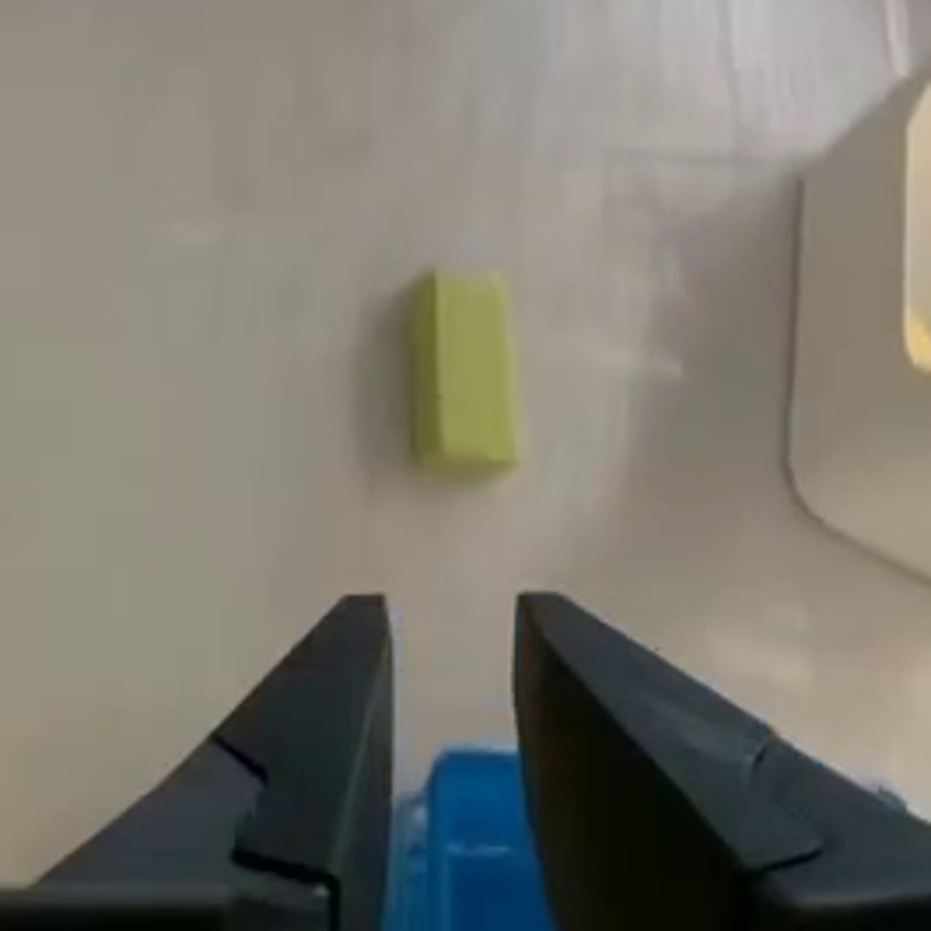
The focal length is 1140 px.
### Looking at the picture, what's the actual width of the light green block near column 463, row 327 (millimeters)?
Maybe 31 millimeters.

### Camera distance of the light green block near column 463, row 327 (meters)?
0.347 meters, roughly.

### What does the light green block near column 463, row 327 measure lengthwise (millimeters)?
It's 62 millimeters long.

